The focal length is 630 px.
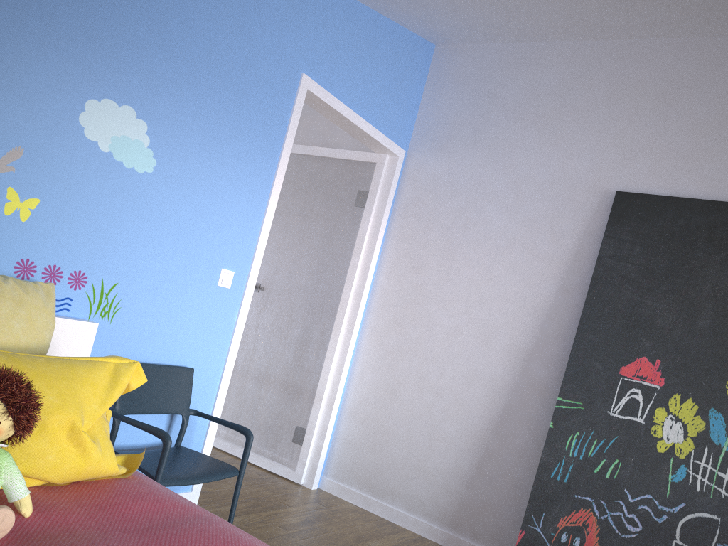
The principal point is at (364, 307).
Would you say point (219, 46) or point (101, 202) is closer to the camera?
point (101, 202)

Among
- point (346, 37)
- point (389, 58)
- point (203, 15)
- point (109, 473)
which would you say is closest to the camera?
point (109, 473)

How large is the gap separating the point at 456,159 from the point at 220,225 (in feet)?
5.20

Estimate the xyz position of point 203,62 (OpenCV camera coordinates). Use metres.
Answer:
(-0.64, -0.98, 2.53)

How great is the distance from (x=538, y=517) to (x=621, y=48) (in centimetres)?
242

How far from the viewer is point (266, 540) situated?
9.23 feet

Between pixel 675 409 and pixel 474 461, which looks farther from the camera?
pixel 474 461

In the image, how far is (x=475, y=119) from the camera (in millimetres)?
3676

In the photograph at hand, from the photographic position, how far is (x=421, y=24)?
3.50 m

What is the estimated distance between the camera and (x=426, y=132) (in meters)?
3.84

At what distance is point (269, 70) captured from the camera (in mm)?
2823

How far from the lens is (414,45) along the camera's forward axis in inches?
146

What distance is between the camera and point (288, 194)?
13.6ft

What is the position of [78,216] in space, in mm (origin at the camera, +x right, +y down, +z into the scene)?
(-1011, -323, 2229)

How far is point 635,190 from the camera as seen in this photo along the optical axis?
3142 millimetres

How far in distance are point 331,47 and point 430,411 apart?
1999 mm

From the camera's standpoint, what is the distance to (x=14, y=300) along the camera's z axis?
1.82m

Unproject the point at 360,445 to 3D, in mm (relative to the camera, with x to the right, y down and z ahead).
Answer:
(-23, 820, 3749)

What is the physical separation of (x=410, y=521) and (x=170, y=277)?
1905mm

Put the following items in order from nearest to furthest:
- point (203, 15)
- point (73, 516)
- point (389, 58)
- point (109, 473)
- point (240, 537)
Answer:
1. point (73, 516)
2. point (240, 537)
3. point (109, 473)
4. point (203, 15)
5. point (389, 58)

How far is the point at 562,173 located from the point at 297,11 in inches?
62.1

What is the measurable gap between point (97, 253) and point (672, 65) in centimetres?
284

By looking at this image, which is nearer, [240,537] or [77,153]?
[240,537]
